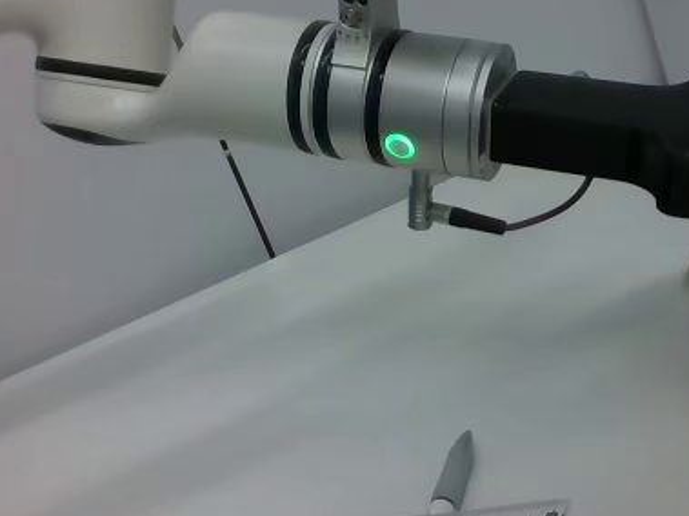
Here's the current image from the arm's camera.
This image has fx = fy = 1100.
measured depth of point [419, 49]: 42.3 centimetres
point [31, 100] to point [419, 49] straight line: 46.1 centimetres
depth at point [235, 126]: 44.9 centimetres
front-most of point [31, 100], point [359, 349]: point [359, 349]
